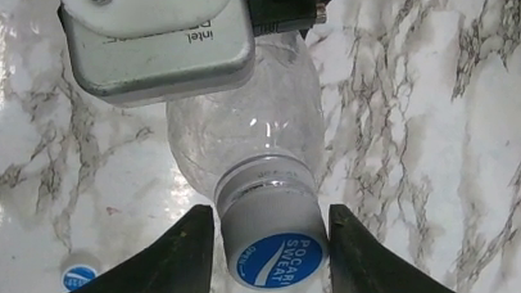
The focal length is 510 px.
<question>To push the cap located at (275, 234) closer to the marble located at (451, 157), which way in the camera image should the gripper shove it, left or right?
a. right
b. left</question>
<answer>a</answer>
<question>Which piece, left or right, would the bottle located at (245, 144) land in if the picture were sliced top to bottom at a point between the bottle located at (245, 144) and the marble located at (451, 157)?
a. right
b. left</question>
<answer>b</answer>
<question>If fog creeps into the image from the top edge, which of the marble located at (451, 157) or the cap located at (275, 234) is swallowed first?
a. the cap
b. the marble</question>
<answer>b</answer>
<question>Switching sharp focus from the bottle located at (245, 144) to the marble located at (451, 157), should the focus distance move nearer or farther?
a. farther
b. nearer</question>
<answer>a</answer>
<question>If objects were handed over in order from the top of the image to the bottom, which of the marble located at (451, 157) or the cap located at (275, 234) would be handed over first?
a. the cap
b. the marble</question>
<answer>b</answer>
